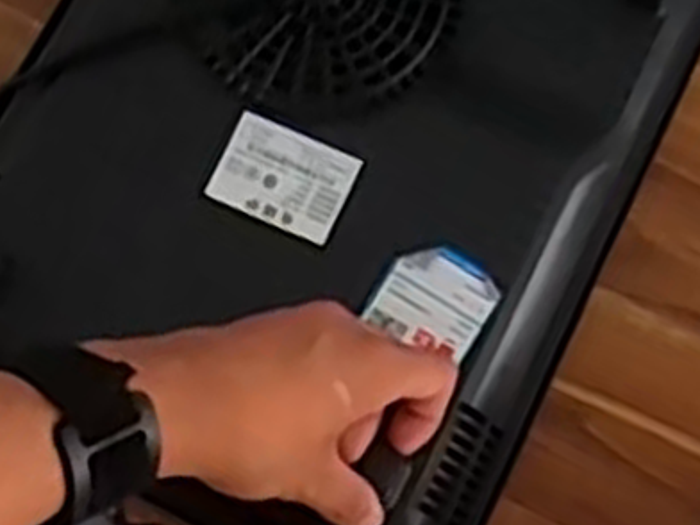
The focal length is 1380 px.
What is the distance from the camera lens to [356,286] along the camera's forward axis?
1.867ft

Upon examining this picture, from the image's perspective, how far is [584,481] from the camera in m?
0.61

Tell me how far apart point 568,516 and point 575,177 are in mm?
148

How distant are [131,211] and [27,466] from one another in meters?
0.21

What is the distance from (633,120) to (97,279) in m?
0.24

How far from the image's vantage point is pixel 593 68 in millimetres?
603

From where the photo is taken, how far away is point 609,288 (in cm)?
62.4

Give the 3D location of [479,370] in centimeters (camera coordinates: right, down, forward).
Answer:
(5.3, 4.4, 56.4)

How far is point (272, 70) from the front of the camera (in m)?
0.59

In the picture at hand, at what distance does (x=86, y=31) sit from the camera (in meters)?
0.60

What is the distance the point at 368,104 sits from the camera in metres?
0.59

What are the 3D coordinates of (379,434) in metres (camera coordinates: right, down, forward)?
(0.012, 0.068, 0.548)

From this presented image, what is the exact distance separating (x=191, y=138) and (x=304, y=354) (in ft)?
0.47

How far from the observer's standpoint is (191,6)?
0.60 m

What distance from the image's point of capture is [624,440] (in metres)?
0.61

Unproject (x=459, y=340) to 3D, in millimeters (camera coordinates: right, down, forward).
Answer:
(45, 31, 563)

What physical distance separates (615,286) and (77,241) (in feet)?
0.79

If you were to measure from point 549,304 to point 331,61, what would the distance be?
14.1 cm
